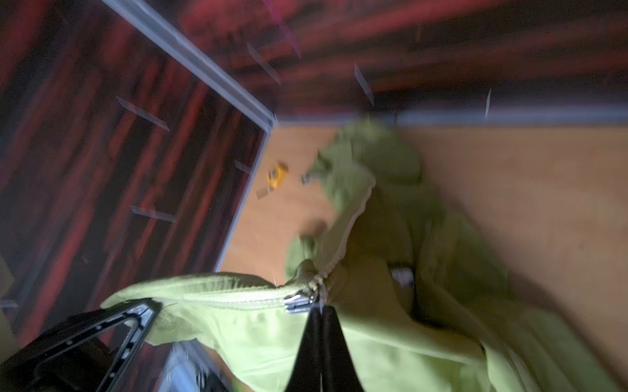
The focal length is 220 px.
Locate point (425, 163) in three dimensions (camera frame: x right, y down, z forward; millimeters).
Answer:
(221, -60, 463)

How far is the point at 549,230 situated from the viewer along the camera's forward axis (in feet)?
1.091

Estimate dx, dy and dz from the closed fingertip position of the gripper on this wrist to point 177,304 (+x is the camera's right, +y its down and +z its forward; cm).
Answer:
(-10.6, 2.8, 7.0)

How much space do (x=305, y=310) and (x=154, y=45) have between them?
74.4 cm

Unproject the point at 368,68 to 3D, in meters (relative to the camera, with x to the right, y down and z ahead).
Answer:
(0.096, -0.232, 0.434)

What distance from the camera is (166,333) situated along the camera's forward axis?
0.606 ft

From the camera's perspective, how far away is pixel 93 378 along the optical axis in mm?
159

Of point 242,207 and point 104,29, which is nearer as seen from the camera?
point 104,29

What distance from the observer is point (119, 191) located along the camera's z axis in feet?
1.823

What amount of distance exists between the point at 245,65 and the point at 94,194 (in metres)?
0.470

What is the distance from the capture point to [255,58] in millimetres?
530

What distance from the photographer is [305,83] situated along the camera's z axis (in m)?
0.549

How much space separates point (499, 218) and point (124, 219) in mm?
841

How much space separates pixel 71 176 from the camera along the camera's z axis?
0.488 meters

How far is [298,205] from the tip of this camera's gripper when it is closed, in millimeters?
528

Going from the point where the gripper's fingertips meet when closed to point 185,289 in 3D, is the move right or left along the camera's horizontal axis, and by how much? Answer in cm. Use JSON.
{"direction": "left", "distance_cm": 9.3}

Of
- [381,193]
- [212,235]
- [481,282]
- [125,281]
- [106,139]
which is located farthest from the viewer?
[212,235]

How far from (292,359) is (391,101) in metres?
0.502

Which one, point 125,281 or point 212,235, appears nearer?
point 125,281

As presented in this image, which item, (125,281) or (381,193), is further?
(125,281)

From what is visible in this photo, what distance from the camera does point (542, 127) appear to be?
375 millimetres

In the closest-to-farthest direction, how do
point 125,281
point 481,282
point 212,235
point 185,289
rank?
point 185,289 → point 481,282 → point 125,281 → point 212,235

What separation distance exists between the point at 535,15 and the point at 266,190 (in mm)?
659

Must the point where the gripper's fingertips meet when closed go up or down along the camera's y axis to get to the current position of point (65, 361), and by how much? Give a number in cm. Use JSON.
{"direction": "down", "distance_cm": 5.9}

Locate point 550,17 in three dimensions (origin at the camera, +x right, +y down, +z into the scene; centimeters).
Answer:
(27.4, -19.8, 26.1)

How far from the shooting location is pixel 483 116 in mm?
435

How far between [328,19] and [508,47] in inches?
10.55
